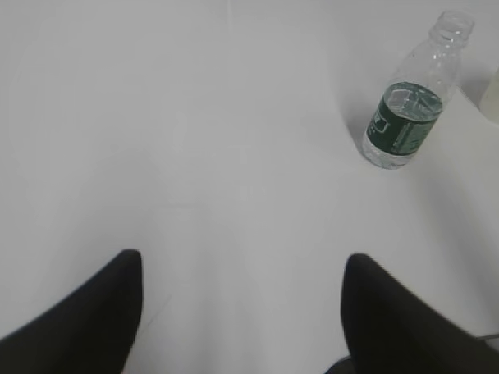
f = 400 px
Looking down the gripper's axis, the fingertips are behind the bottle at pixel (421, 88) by 28.0 cm.
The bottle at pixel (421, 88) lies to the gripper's right.
